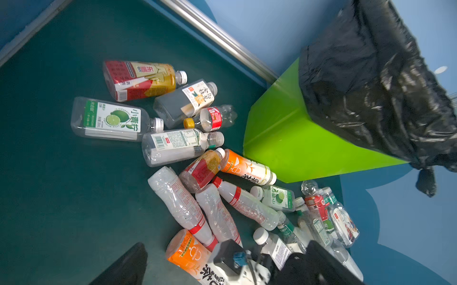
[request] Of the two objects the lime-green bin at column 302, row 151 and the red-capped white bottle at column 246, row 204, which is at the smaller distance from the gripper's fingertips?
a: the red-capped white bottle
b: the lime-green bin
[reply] a: the red-capped white bottle
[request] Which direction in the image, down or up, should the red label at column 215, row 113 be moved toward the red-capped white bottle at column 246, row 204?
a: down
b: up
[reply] a: down
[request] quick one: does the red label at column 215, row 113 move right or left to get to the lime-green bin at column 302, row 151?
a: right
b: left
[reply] a: right
